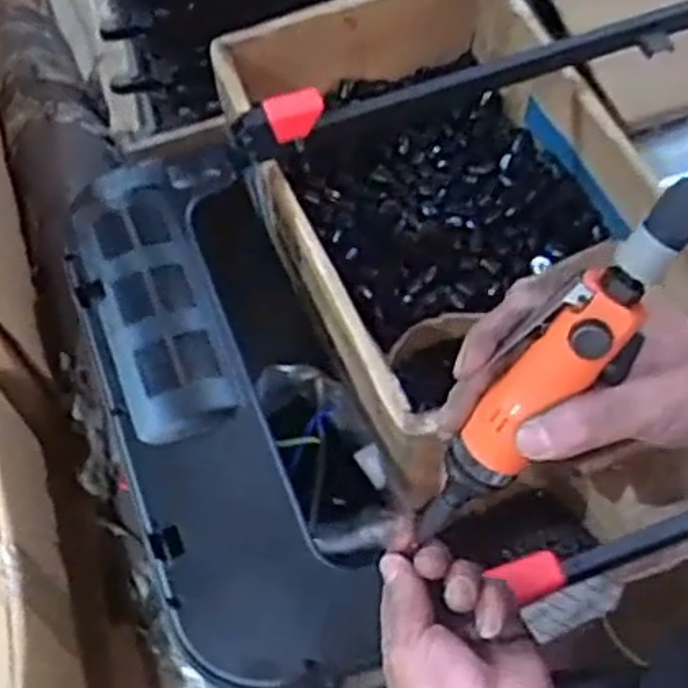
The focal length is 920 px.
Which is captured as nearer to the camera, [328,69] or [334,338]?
[334,338]

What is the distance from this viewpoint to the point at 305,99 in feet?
2.769

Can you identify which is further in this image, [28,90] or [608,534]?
[28,90]

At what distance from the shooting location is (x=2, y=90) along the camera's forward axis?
97.6 centimetres

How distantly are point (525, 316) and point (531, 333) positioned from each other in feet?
0.034

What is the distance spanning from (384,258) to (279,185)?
16.2 cm

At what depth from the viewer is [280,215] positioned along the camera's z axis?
92.4 centimetres

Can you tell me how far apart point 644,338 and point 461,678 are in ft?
0.677

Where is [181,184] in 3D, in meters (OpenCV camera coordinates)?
(-0.145, -0.142, 0.826)

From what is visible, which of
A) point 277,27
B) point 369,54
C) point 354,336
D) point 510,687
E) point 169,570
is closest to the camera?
point 510,687

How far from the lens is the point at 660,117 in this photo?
40.39 inches

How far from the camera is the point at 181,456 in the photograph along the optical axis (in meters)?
0.696

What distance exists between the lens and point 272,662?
0.617 meters

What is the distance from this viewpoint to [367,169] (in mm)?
1077

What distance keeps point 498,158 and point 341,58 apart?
226 millimetres

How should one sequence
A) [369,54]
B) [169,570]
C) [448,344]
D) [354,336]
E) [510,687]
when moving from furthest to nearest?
1. [369,54]
2. [448,344]
3. [354,336]
4. [169,570]
5. [510,687]

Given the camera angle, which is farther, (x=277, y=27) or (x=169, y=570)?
(x=277, y=27)

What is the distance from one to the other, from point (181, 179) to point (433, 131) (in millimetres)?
391

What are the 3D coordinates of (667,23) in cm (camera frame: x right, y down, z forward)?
(31.5, -31.1, 90.9)

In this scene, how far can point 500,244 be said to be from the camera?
3.312 ft

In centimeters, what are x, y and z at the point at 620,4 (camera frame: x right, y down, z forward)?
(34.3, -42.2, 116.0)

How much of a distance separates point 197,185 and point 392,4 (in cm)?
36.6

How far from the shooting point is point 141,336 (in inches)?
29.36
